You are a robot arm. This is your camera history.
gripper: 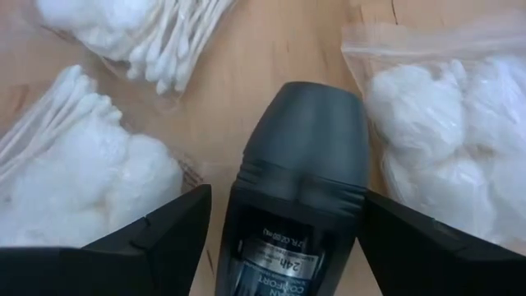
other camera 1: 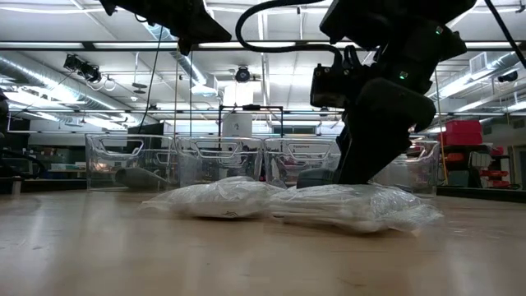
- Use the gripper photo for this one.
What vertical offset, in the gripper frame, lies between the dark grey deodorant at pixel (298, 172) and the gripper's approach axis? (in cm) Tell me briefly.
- You need 2.0 cm up.
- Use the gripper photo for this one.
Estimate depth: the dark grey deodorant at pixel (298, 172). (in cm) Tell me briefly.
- It's 8.4 cm away.
